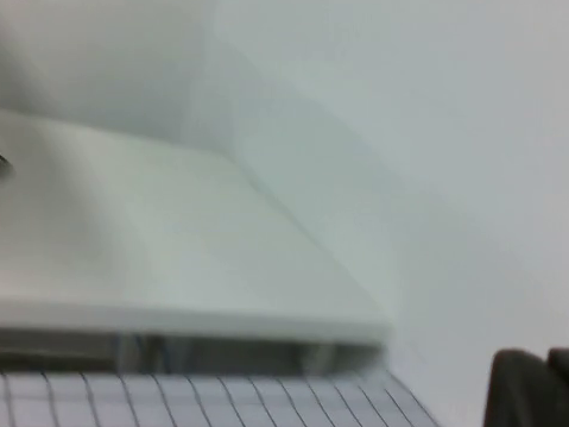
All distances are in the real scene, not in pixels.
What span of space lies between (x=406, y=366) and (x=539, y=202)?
277 millimetres

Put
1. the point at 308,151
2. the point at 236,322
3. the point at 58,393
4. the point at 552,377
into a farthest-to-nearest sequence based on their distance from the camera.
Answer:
the point at 308,151 → the point at 236,322 → the point at 58,393 → the point at 552,377

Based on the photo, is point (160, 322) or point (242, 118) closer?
point (160, 322)

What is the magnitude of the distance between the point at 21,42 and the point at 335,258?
0.662 metres

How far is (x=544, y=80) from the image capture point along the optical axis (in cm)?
73.6

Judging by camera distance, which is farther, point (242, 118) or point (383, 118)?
point (242, 118)

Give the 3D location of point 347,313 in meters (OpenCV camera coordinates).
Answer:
(0.079, 0.126, 0.915)

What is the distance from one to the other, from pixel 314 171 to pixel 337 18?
9.02 inches

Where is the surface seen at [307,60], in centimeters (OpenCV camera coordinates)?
(3.5, -23.8, 111.3)

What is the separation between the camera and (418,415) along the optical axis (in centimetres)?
80.7

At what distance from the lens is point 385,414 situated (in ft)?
2.578

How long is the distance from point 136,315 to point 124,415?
6.14 inches

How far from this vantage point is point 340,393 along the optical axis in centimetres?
79.2

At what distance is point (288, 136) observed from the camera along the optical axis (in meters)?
1.166

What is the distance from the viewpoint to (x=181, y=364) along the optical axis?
88.2 centimetres

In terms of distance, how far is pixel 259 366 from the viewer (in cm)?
93.4

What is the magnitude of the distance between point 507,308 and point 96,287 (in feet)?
1.441

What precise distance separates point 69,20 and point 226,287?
2.086 feet

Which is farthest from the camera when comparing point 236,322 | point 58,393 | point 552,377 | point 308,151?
point 308,151

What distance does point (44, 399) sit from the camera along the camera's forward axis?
625 mm

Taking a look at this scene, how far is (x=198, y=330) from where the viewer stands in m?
0.817

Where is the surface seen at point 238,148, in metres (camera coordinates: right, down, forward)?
(-0.084, -0.119, 1.302)

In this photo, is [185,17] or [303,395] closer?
[303,395]
